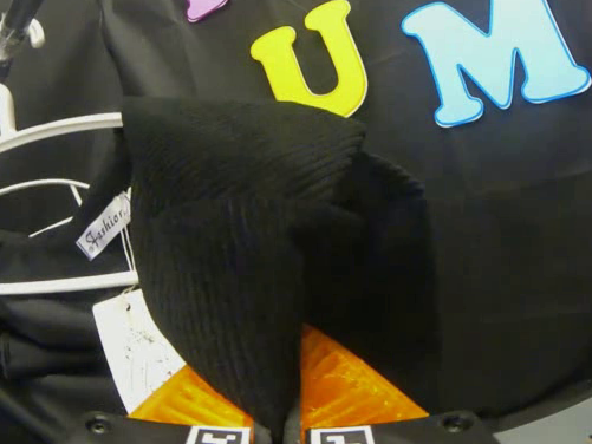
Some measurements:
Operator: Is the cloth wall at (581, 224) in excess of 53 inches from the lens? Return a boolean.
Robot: False
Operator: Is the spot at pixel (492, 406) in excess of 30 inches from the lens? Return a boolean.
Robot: True
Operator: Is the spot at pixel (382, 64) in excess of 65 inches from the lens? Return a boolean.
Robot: False
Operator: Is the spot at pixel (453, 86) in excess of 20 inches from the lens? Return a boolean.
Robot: True
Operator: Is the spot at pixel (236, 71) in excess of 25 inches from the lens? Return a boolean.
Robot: True
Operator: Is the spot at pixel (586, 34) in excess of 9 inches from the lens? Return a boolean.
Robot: True
